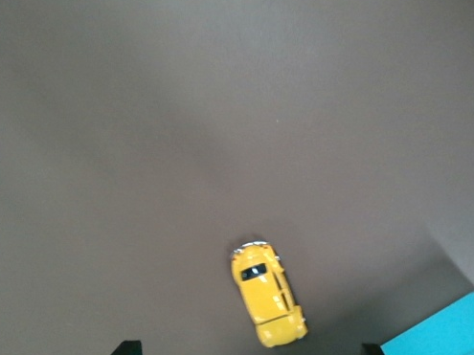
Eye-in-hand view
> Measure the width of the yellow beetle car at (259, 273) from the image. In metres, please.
0.045 metres
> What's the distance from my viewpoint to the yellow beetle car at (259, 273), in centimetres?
35.0 centimetres
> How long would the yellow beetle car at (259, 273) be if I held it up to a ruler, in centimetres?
10.7 centimetres
